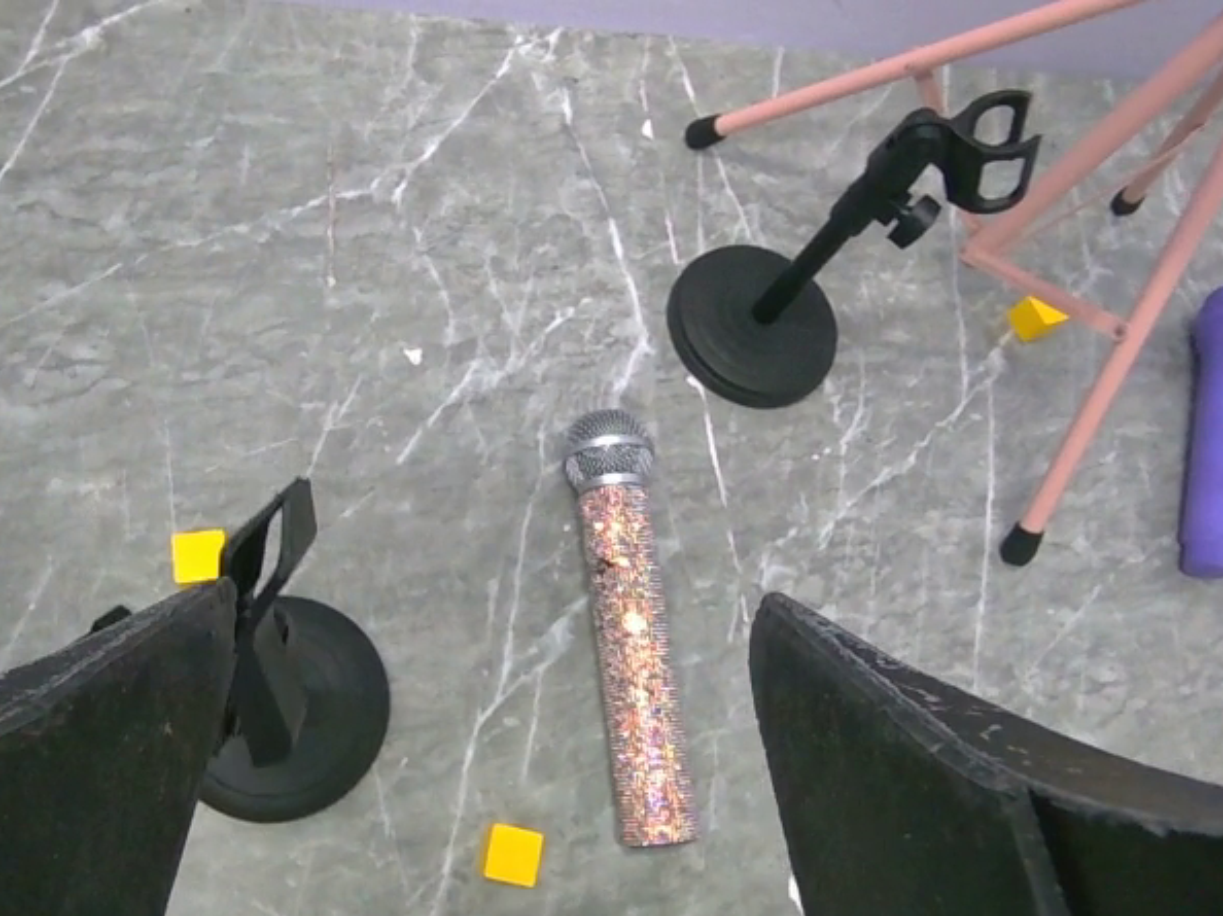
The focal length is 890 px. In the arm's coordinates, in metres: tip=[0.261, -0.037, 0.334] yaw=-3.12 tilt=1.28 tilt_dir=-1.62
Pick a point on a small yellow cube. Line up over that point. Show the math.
Small yellow cube: at (513, 844)
Spot straight below the gripper: (374, 770)
Error right in the image ≈ 0.066 m
Error up in the image ≈ -0.034 m
Image right, in the arm's axes = (cos(yaw), sin(yaw)) = (cos(-3.12), sin(-3.12)) = (-1.000, -0.022)
Image up, in the arm's axes = (-sin(yaw), cos(yaw)) = (0.022, -1.000)
Move = error right × image right + error up × image up = 0.066 × (-1.000, -0.022) + (-0.034) × (0.022, -1.000) = (-0.067, 0.033) m
Goal = tip + move = (0.261, -0.037) + (-0.067, 0.033) = (0.194, -0.004) m
Length of the move = √((-0.067)² + 0.033²) = 0.075 m
Lined up already (within 0.02 m)? 0.075 ≥ 0.02, so no
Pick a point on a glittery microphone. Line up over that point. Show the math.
Glittery microphone: at (610, 453)
Spot straight below the gripper: (374, 770)
Error right in the image ≈ 0.112 m
Error up in the image ≈ 0.163 m
Image right, in the arm's axes = (cos(yaw), sin(yaw)) = (cos(-3.12), sin(-3.12)) = (-1.000, -0.022)
Image up, in the arm's axes = (-sin(yaw), cos(yaw)) = (0.022, -1.000)
Move = error right × image right + error up × image up = 0.112 × (-1.000, -0.022) + 0.163 × (0.022, -1.000) = (-0.108, -0.165) m
Goal = tip + move = (0.261, -0.037) + (-0.108, -0.165) = (0.153, -0.202) m
Length of the move = √((-0.108)² + (-0.165)²) = 0.197 m
Lined up already (within 0.02 m)? 0.197 ≥ 0.02, so no
